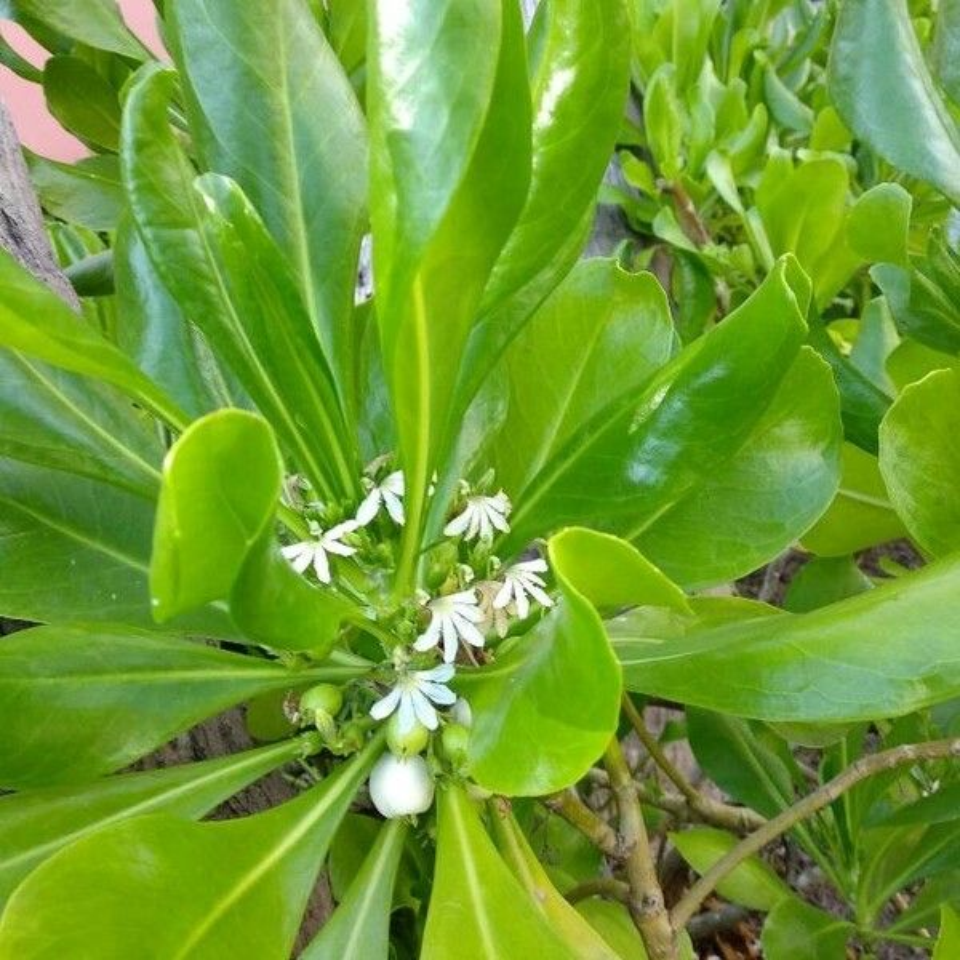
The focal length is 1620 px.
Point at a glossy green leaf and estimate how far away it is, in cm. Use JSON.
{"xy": [668, 426], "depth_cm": 36.3}
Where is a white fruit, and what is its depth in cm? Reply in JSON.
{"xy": [400, 786], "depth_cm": 37.2}
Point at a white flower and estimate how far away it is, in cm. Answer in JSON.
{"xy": [416, 696], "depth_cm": 37.2}
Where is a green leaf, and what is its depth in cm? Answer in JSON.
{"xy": [544, 701], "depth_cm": 30.9}
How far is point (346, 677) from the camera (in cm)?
39.6
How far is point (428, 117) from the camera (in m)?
0.298
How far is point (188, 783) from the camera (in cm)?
39.3
